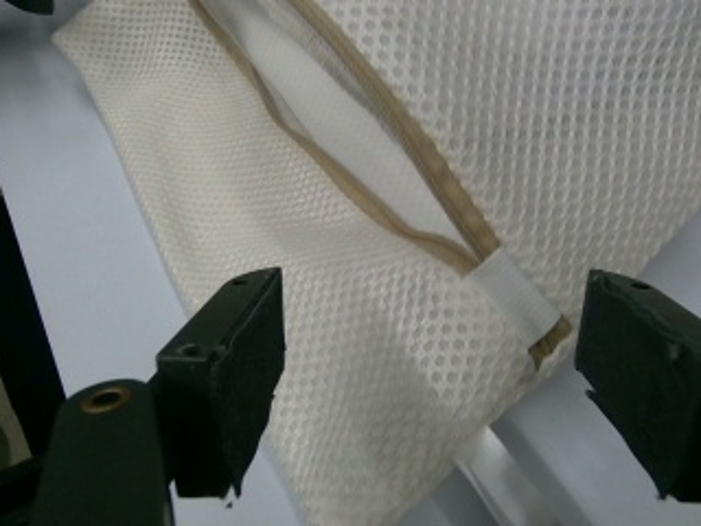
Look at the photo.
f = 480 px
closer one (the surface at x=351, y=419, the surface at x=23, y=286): the surface at x=351, y=419
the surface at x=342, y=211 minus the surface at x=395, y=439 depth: 2.2 in
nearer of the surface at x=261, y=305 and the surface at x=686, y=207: the surface at x=261, y=305
